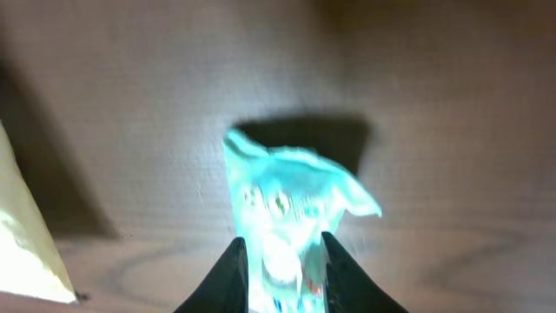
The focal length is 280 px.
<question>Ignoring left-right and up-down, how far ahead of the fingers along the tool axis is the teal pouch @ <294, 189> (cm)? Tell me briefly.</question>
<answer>Something like 3.5 cm.</answer>
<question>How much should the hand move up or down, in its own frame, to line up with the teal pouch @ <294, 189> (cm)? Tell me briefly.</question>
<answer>0.5 cm up in the tool frame.</answer>
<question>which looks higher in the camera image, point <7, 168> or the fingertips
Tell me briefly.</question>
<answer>Point <7, 168> is higher in the camera image.</answer>
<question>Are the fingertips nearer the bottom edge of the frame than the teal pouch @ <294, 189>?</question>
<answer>Yes.</answer>
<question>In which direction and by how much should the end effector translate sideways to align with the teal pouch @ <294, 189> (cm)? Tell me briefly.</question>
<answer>Probably 0.8 cm to the right.</answer>
